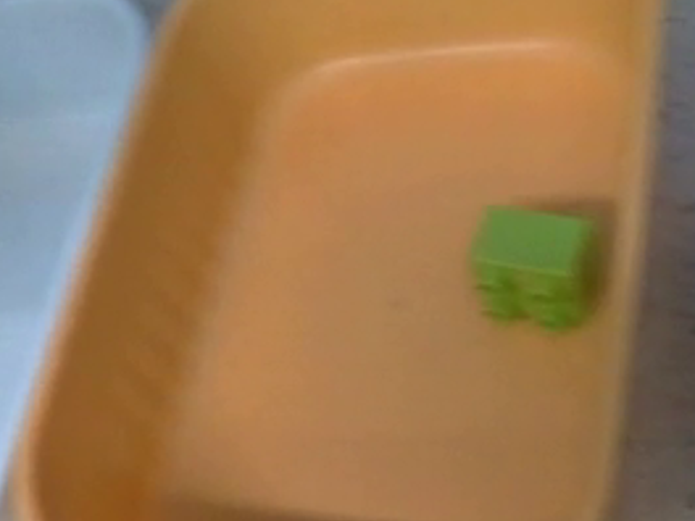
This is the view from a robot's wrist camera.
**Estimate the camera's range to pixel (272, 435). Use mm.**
Depth: 333 millimeters.

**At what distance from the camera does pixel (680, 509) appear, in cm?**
28.6 centimeters, roughly.

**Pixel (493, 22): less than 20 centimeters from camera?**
nope

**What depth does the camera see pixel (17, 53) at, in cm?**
Maybe 43.3 centimeters.

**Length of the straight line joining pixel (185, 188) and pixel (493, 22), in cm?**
About 12.6 centimeters.

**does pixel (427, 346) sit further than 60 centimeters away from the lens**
nope

